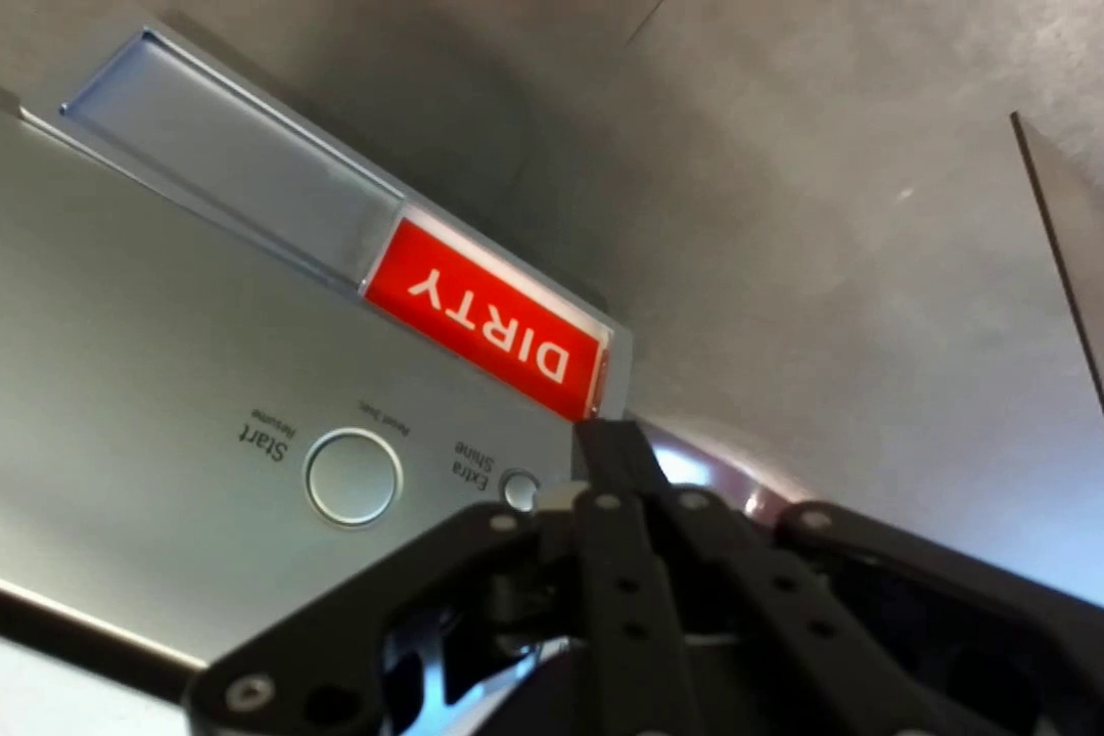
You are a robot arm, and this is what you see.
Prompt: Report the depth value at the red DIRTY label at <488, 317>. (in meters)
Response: 0.224

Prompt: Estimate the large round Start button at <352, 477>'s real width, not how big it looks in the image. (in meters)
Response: 0.022

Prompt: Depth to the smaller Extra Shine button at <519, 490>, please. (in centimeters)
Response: 19.4

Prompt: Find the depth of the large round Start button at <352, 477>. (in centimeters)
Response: 17.4

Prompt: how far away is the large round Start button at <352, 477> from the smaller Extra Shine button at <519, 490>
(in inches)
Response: 1.8

